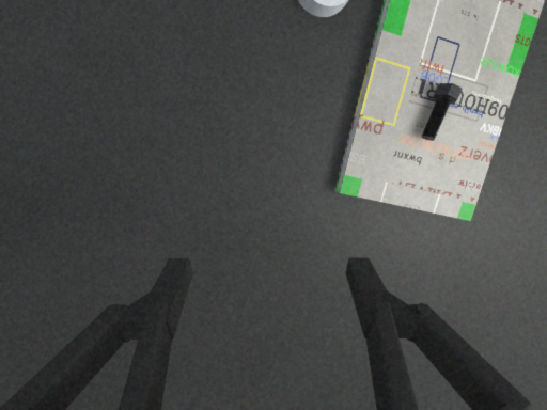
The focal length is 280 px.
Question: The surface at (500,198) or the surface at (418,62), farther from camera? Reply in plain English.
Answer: Of the surface at (500,198) and the surface at (418,62), the camera is farther from the surface at (500,198).

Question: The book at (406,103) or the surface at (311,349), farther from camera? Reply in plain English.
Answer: Of the book at (406,103) and the surface at (311,349), the camera is farther from the surface at (311,349).

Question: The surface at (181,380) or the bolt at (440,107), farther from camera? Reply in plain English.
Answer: Of the surface at (181,380) and the bolt at (440,107), the camera is farther from the surface at (181,380).

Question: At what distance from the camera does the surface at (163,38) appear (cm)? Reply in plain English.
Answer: The surface at (163,38) lies at roughly 23 cm from the camera.

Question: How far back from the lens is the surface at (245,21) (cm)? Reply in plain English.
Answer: The distance from the camera to the surface at (245,21) is 24 cm.

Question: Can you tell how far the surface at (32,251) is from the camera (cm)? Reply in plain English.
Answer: The surface at (32,251) lies at roughly 25 cm from the camera.

